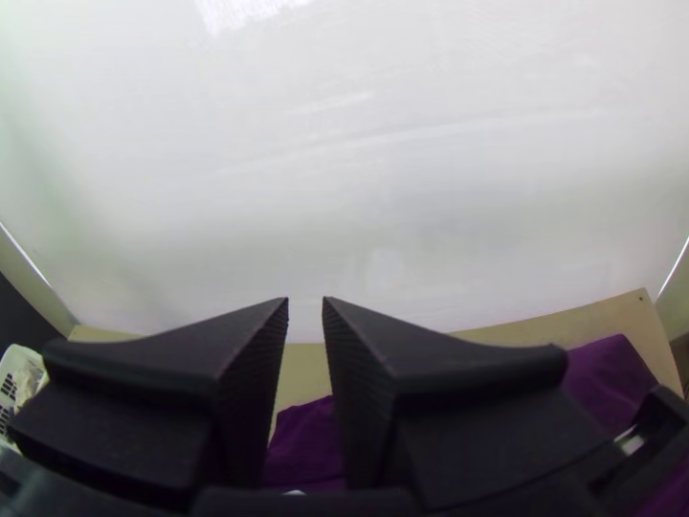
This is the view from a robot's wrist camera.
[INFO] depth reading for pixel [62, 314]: 100.5 cm
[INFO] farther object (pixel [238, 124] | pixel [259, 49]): pixel [238, 124]
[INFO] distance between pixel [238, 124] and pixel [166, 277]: 40.1 cm
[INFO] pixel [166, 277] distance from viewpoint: 61.8 cm
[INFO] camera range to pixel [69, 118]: 36.3 cm
